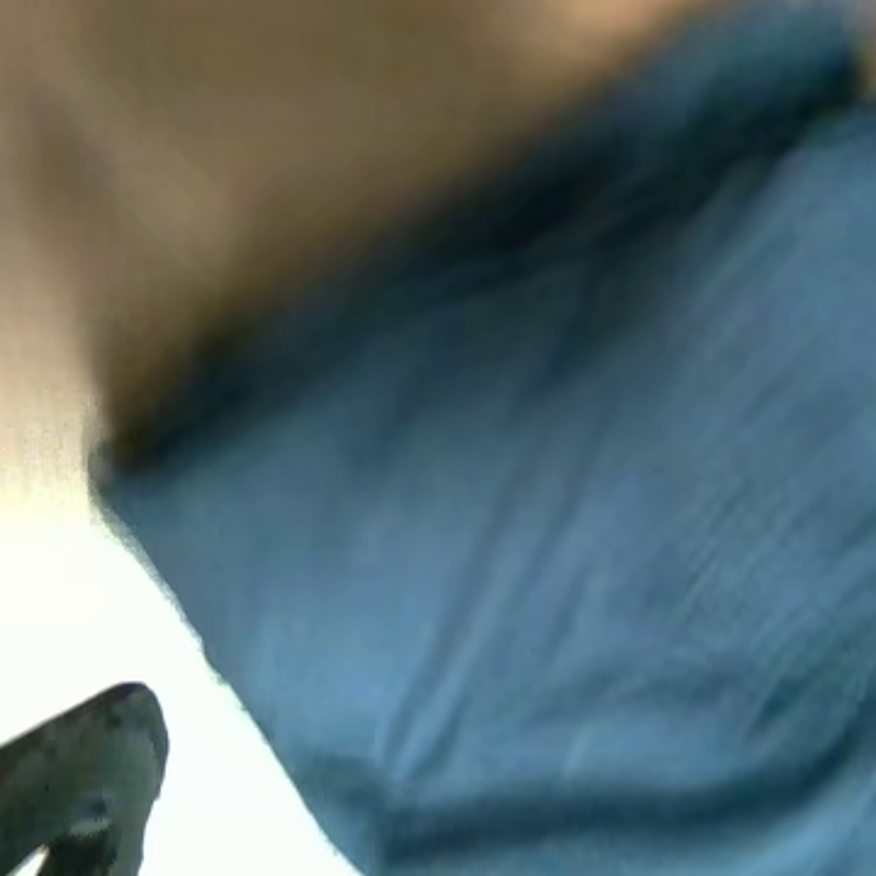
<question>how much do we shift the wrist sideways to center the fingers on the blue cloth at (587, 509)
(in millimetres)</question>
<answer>Right 16 millimetres</answer>
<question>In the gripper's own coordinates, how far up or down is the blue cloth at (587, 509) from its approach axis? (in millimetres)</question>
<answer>Down 50 millimetres</answer>
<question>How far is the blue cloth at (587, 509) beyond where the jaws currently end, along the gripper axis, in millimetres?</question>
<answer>132 millimetres</answer>
